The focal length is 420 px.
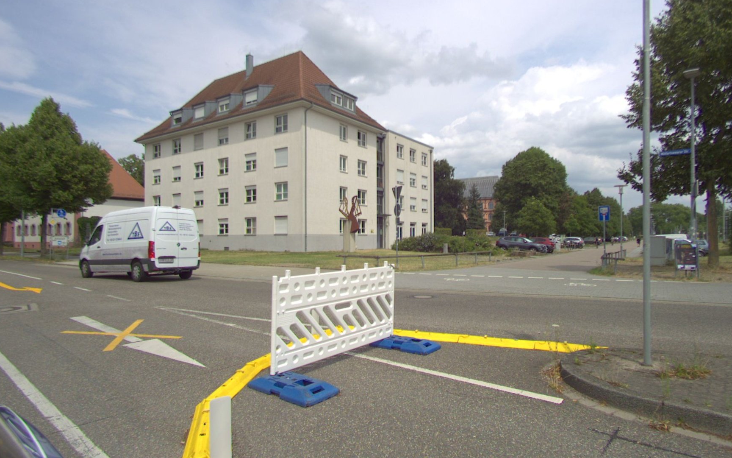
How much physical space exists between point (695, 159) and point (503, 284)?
9.82 metres

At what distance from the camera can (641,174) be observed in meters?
18.1

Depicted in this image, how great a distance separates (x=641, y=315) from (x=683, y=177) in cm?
1237

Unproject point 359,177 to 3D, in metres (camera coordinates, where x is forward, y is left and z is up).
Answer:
(39.50, 0.55, 4.71)

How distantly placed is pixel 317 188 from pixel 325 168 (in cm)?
195

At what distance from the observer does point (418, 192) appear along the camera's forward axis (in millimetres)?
49135

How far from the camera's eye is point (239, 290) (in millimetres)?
12347

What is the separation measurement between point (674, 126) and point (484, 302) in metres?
12.8

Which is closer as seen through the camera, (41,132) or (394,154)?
(41,132)

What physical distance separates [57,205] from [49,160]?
305cm

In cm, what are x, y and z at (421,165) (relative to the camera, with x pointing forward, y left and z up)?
(4971, -652, 730)

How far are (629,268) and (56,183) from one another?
35.1 metres

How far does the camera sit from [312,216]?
1339 inches

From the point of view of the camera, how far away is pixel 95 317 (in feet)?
26.4

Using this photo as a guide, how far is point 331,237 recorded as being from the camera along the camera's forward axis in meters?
35.9

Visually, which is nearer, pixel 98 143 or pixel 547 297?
pixel 547 297

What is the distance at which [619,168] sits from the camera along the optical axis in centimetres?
1822

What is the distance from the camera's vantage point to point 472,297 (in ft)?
34.9

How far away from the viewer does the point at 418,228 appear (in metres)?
49.0

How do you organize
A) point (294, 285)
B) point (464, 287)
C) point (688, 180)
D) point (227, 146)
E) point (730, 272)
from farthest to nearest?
point (227, 146)
point (688, 180)
point (730, 272)
point (294, 285)
point (464, 287)

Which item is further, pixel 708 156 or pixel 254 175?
pixel 254 175

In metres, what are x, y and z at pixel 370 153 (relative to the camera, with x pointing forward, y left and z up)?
(41.03, -0.48, 7.08)

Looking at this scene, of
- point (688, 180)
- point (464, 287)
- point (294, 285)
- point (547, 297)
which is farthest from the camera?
point (688, 180)
